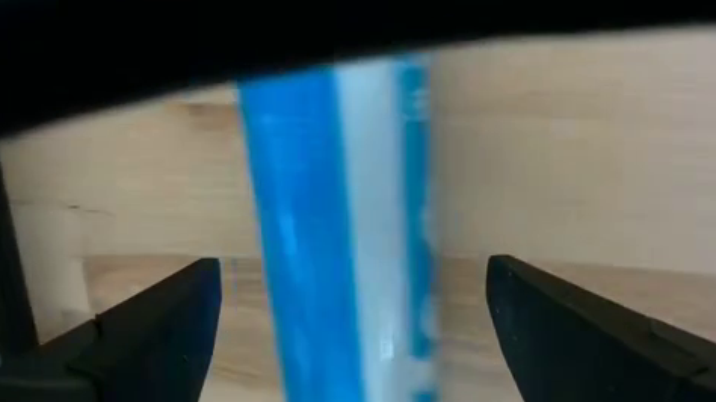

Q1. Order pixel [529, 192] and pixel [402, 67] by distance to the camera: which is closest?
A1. pixel [402, 67]

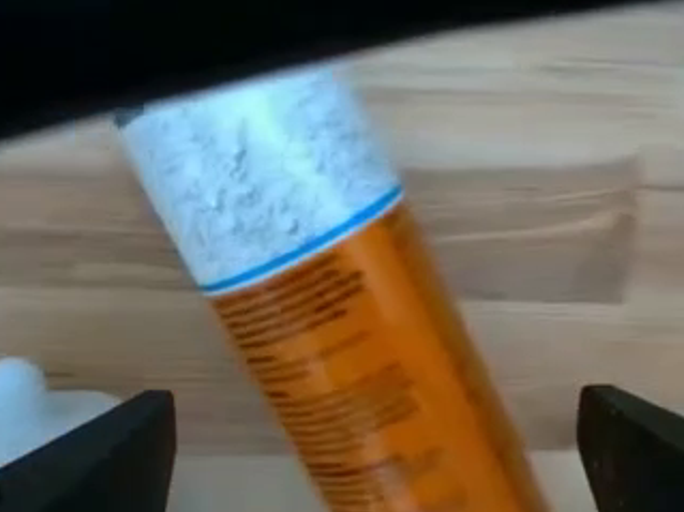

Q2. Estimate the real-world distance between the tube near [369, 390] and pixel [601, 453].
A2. 5.2 centimeters

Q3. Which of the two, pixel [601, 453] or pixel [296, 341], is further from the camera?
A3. pixel [296, 341]

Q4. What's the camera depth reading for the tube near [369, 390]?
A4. 13.9 centimeters

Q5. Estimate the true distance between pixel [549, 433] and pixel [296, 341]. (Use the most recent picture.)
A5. 10.3 centimeters

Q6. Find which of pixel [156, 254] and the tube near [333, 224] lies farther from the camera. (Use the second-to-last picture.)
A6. pixel [156, 254]

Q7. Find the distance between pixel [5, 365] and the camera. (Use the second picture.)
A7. 14.7 centimeters

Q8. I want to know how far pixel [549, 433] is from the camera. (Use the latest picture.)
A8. 20.4 centimeters

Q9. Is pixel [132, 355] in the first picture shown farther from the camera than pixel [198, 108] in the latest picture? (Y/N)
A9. N

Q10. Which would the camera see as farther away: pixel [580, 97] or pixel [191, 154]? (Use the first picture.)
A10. pixel [191, 154]

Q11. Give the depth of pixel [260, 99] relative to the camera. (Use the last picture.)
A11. 12.8 centimeters

